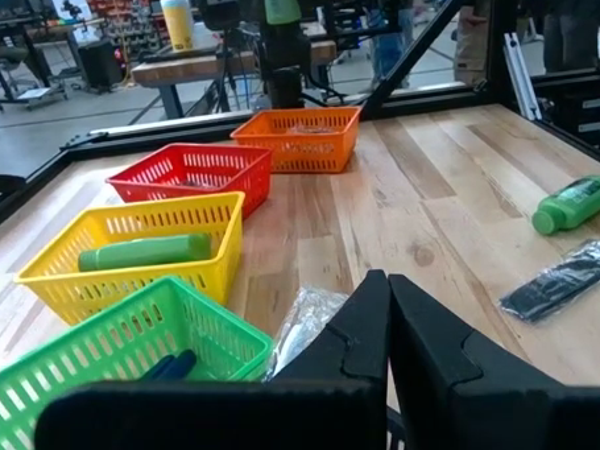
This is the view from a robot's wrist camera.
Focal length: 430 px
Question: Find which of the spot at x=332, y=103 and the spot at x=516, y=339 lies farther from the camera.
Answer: The spot at x=332, y=103

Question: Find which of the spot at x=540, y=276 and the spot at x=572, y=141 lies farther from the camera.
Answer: The spot at x=572, y=141

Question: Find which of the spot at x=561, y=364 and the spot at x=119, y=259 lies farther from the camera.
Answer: The spot at x=119, y=259

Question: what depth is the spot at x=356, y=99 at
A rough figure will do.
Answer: About 0.85 m

